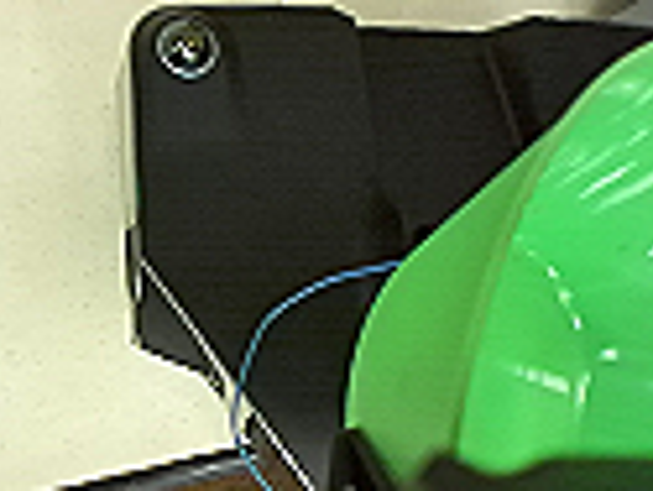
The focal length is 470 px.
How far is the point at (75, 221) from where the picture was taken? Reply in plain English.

Along the camera's viewing axis, the point at (75, 221) is 65.5cm out.

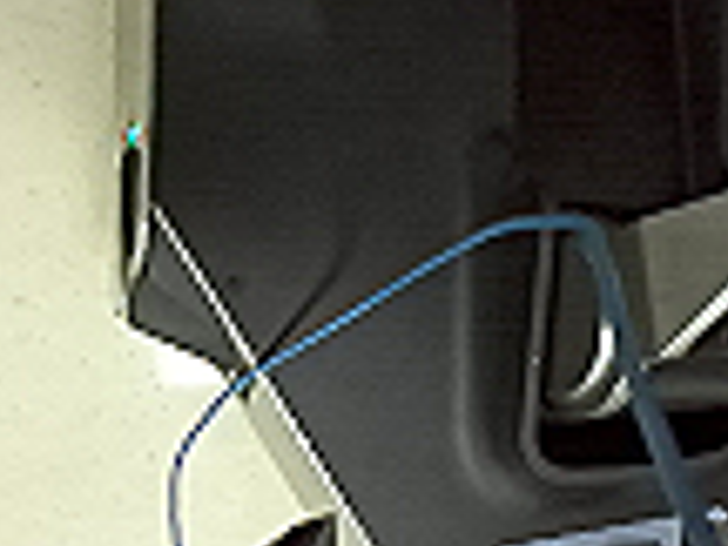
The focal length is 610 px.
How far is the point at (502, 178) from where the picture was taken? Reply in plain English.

Along the camera's viewing axis, the point at (502, 178) is 38.8cm out.

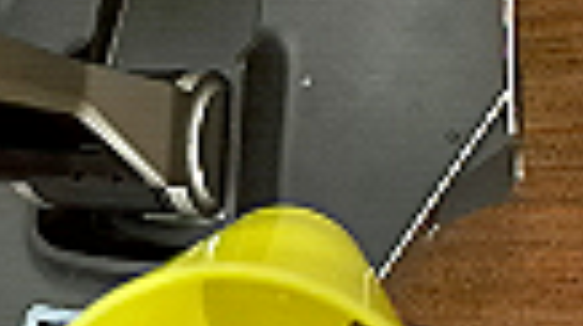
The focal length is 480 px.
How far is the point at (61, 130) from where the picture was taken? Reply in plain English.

Along the camera's viewing axis, the point at (61, 130) is 32.8cm out.

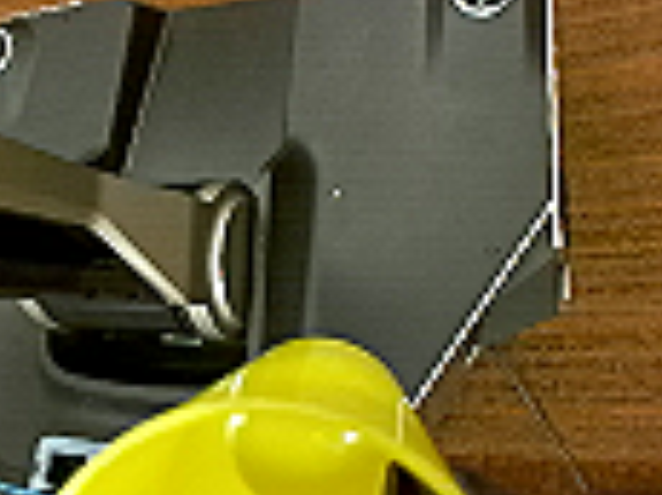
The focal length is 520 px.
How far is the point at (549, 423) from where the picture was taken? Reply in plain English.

Along the camera's viewing axis, the point at (549, 423) is 65.4cm out.

